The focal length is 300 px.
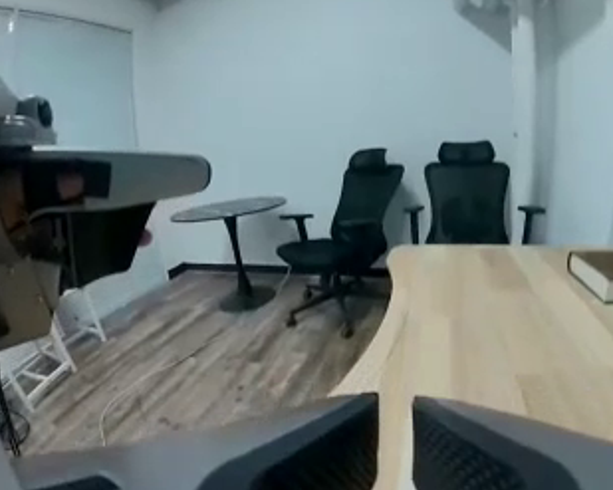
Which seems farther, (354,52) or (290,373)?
(354,52)

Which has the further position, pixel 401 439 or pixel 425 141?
pixel 425 141

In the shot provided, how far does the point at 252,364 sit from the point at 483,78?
89.97 inches

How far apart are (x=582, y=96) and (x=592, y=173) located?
1.254 ft

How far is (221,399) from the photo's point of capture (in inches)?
54.98

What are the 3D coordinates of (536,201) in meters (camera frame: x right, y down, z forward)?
(1.346, -0.280, 1.422)

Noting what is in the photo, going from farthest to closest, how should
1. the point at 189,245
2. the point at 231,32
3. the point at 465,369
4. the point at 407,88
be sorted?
the point at 189,245, the point at 231,32, the point at 407,88, the point at 465,369

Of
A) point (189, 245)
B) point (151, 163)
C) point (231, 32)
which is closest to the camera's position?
point (151, 163)

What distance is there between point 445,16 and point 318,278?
7.334 ft

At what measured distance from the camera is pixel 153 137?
283.1 cm

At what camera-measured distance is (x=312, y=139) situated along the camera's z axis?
7.330ft

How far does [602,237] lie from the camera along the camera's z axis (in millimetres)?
757

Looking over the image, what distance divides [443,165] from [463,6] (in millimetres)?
1111

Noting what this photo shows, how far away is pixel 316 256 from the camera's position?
169.6 cm

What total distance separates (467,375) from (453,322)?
0.122m

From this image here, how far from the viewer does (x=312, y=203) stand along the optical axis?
2.387 meters

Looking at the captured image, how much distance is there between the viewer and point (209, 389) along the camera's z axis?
147.5cm

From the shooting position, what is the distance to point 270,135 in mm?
2364

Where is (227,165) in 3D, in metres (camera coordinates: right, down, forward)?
(-0.686, -0.665, 2.601)

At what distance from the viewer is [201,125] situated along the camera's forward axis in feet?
8.508

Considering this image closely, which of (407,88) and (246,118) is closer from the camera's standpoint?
(407,88)

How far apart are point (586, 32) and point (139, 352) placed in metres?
2.959

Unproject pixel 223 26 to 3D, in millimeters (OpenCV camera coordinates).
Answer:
(-791, -1788, 2279)
